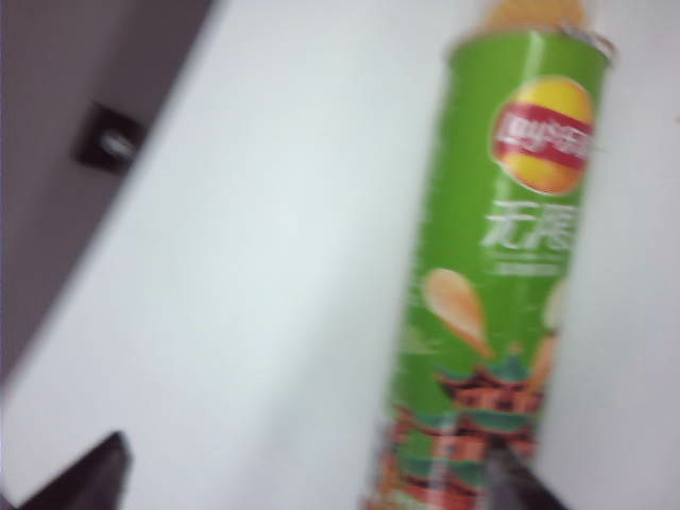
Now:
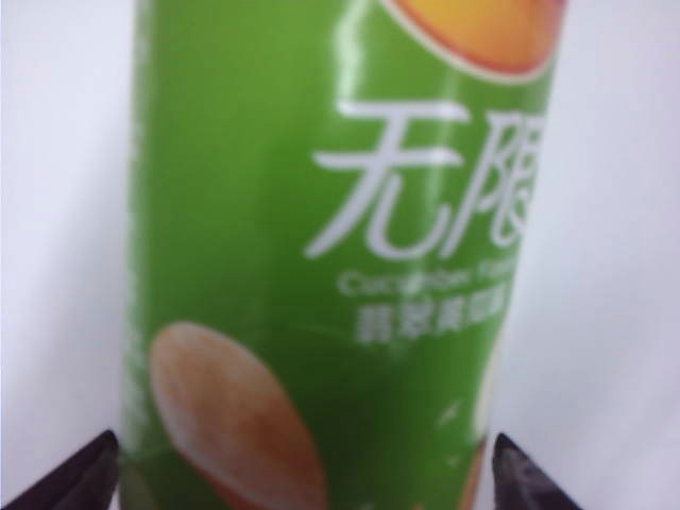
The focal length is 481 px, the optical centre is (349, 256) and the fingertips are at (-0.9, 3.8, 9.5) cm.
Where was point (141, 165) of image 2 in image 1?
[431, 223]
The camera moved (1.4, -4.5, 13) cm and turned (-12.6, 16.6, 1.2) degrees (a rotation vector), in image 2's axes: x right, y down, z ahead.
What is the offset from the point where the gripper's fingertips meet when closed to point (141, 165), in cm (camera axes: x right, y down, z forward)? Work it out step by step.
Match in image 1: (431, 223)
Lens distortion: small
With the camera's turn undone = (431, 223) rotated by (12.6, -16.6, -1.2) degrees = (289, 113)
Disparity in x = 289 − 141 = 148 px
Pixels from centre = 289 − 349 = -60 px
Depth = (focal length × move right − pixels from centre × move ahead) / disparity = (481 × 1.4 − (-60) × 13) / 148 = (673.4 − (-780)) / 148 = 1453.4 / 148 = 9.8 cm
Right of the camera = (x − centre x) × depth / focal length = (141 − 349) × 9.8 / 481 = -4.2 cm
Down from the camera = (y − centre y) × depth / focal length = (165 − 256) × 9.8 / 481 = -1.9 cm
Offset = (right, down, depth) − fingertips = (-4.2, -1.9, 9.8) − (-0.9, 3.8, 9.5) = (-3.3, -5.7, 0.3) cm
Is that point where the fingertips would close? no
